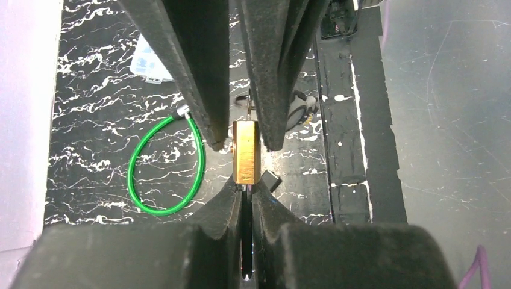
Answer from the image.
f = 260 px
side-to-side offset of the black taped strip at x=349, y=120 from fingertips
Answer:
19.0 centimetres to the right
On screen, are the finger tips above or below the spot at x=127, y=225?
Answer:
above
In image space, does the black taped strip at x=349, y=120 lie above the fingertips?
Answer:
yes
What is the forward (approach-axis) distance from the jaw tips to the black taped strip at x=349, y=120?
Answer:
27.3 centimetres
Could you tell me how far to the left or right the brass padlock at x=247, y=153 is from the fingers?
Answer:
0.1 centimetres to the right
